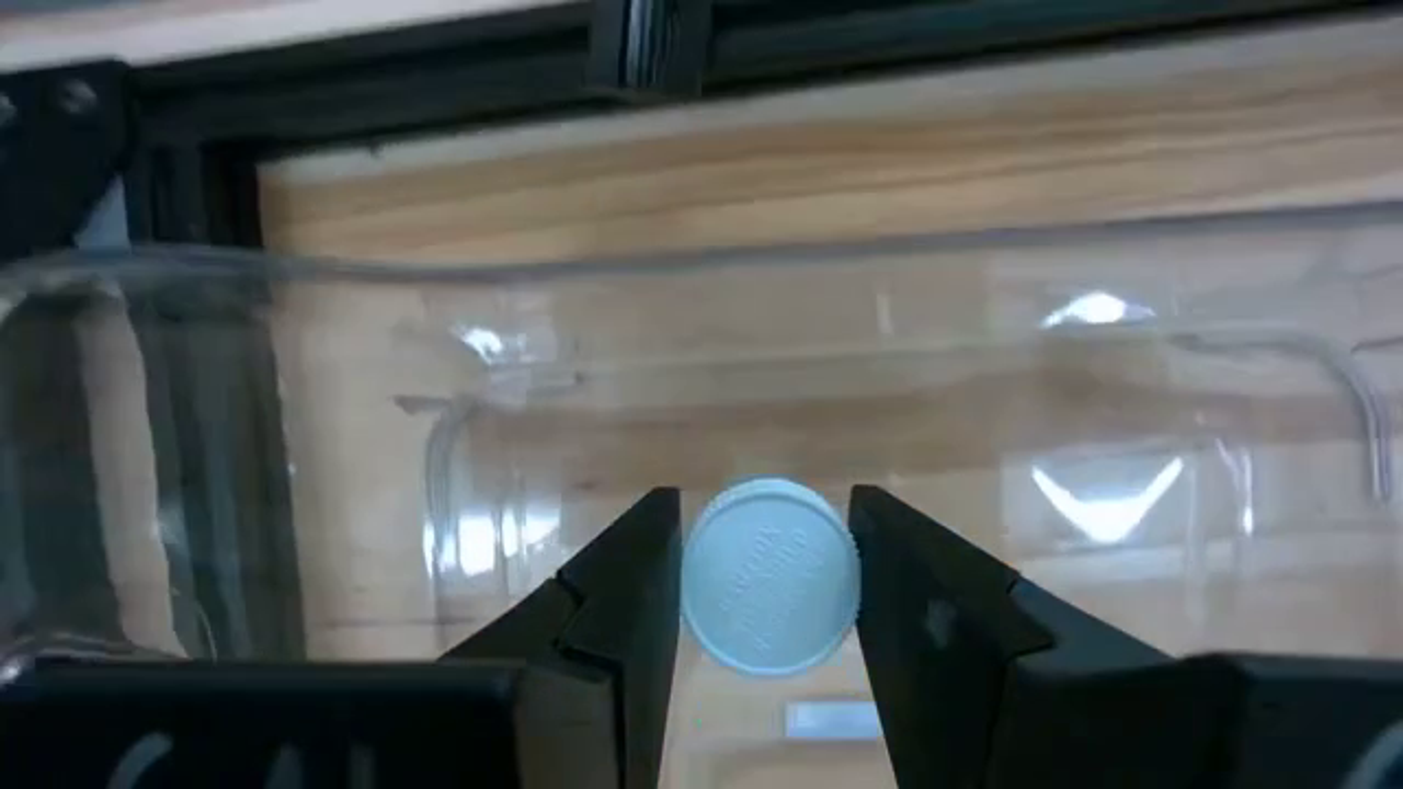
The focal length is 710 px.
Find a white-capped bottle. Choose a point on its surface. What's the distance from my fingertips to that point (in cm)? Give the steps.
Where the fingertips would meet: pixel (771, 524), depth ≈ 11.0 cm
White-capped bottle: pixel (766, 575), depth ≈ 9.4 cm
Ahead = object depth - fingertip depth = 9.4 - 11.0 = -1.6 cm
Right of the fingertips ≈ -0.2 cm
Down from the fingertips ≈ 0.4 cm
Distance = √(ahead² + right² + down²) = √((-1.6)² + (-0.2)² + 0.4²) = 1.7 cm
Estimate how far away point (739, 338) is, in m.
0.175
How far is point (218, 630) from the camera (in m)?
0.169
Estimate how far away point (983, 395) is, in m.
0.171
